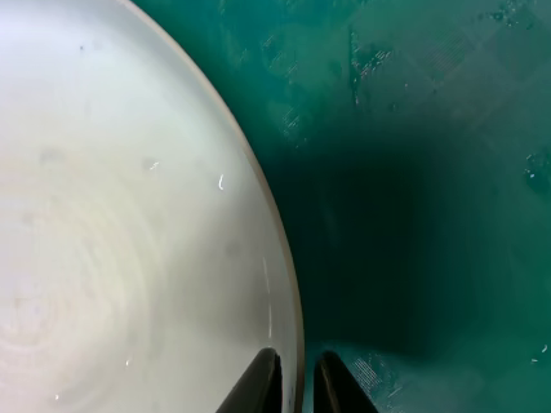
Operator: Along the line the hand is pointing, how far ahead of the fingertips does the glossy round plate at <80, 221> lie?
Robot: About 0.034 m.
Operator: The glossy round plate at <80, 221> — how much sideways and how much up or down to line up?
Robot: Translate 0.061 m left and 0.022 m up.
